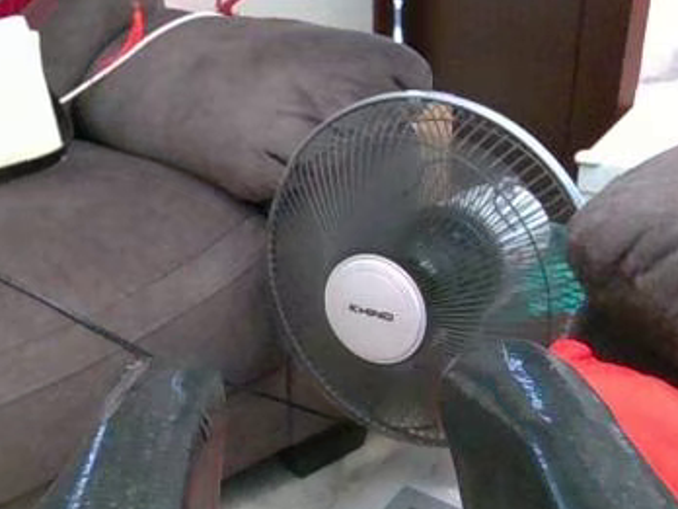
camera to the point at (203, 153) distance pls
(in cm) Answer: 87.5
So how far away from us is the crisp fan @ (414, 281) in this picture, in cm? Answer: 66.2
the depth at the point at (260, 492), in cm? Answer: 101.5
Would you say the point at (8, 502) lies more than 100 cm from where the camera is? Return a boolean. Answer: false
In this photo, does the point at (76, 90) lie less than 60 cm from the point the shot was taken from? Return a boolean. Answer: false
